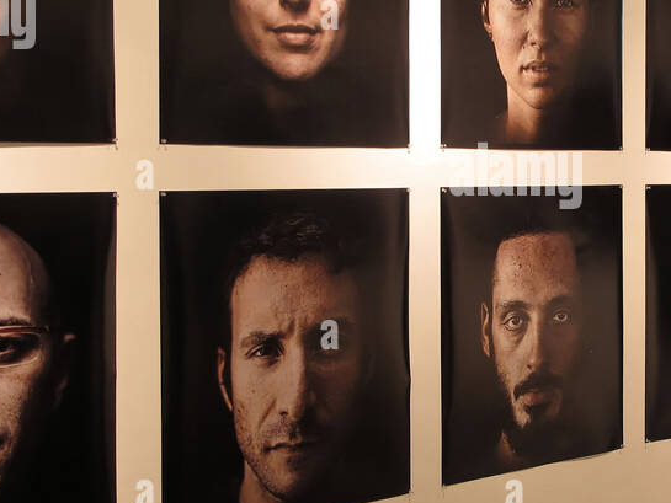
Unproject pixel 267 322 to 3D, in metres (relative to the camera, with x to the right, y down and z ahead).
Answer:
(-0.18, 0.19, 3.29)

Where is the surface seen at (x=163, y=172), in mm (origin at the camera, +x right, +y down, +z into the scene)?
(-433, -202, 3121)

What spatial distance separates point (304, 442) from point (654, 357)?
1.49 meters

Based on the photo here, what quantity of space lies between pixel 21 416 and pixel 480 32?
1.79 metres

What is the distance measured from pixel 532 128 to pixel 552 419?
98 centimetres

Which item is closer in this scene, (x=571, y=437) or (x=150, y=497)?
(x=150, y=497)

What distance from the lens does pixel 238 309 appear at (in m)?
3.24

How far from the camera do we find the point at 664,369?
4.22 metres

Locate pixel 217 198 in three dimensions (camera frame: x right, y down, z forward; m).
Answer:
(-0.31, -0.14, 3.20)

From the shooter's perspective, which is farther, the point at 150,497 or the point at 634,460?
the point at 634,460

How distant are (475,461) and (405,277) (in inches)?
25.6

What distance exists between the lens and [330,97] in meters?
3.38

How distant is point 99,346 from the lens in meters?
3.04

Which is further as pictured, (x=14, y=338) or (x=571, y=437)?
(x=571, y=437)

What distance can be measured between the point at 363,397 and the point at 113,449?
0.75 meters

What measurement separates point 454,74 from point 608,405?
1295 mm

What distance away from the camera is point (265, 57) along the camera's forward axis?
326cm

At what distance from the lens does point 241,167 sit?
3242mm

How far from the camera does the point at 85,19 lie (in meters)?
3.00

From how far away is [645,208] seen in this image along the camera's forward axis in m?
4.14

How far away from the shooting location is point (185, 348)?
10.4ft
